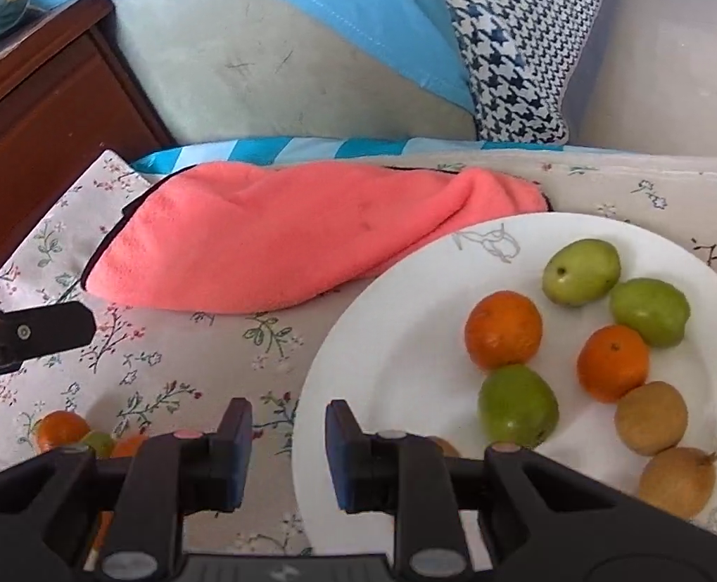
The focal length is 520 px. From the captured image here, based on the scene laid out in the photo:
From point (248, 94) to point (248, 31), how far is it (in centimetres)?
6.8

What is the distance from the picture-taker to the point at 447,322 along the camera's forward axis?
0.781 ft

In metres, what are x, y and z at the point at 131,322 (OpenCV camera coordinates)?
(-0.147, 0.021, 0.317)

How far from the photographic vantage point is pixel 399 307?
0.806 ft

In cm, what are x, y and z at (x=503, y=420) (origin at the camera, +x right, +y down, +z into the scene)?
(5.3, 4.6, 18.0)

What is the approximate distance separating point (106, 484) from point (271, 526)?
0.135m

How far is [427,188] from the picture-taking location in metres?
0.288

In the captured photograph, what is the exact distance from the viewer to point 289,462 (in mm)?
220

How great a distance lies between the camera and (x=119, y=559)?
0.053 metres

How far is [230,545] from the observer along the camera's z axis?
0.199 m

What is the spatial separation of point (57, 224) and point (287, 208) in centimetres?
23.0

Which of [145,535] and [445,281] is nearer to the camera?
[145,535]

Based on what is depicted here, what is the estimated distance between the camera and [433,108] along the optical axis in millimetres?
353

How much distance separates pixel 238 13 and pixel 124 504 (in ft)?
1.218

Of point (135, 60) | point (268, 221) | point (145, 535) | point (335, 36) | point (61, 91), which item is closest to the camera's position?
point (145, 535)

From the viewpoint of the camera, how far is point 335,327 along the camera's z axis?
0.243 m

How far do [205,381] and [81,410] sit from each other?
0.087 meters

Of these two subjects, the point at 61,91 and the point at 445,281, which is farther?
the point at 61,91

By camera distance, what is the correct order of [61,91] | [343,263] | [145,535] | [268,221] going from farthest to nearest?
[61,91] > [268,221] > [343,263] > [145,535]

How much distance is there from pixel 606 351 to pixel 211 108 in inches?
15.85

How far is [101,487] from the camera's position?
0.263 feet

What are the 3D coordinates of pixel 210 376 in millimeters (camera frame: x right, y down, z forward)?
(-78, 46, 269)

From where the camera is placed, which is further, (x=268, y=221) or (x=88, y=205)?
(x=88, y=205)
